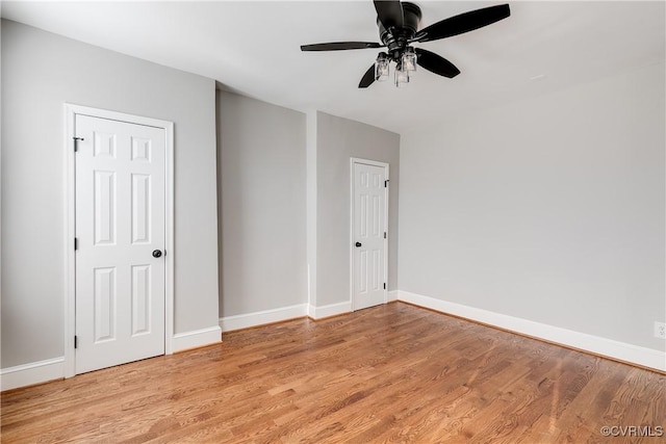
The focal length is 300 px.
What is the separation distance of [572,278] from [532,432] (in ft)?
6.18

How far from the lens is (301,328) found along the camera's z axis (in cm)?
359

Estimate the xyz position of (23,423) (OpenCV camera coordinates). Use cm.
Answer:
(-191, 125, 188)

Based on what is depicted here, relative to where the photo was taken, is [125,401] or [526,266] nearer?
[125,401]

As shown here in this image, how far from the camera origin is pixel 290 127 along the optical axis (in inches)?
153

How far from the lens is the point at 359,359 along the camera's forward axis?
9.16 feet

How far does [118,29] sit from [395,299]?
450cm

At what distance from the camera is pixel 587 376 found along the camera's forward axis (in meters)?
2.52

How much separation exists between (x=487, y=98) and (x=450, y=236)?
1767 mm

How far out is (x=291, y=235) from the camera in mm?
3932

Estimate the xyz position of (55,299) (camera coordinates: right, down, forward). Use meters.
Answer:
(-2.15, 0.61, 2.36)

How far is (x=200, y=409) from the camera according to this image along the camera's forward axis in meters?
2.05

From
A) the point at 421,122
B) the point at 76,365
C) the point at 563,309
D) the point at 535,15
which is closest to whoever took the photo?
the point at 535,15

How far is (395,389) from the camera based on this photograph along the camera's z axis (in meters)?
2.31

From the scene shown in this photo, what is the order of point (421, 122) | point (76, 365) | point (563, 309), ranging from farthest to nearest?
point (421, 122)
point (563, 309)
point (76, 365)

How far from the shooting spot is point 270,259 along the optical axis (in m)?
3.74

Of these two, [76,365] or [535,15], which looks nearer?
[535,15]

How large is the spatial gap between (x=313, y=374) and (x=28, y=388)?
2104 mm

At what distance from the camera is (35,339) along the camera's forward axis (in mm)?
2291

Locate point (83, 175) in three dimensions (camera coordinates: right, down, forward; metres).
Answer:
(-2.01, -0.38, 2.45)

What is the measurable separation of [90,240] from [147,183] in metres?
0.64

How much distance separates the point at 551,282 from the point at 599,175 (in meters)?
1.17

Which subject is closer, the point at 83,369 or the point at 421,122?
the point at 83,369
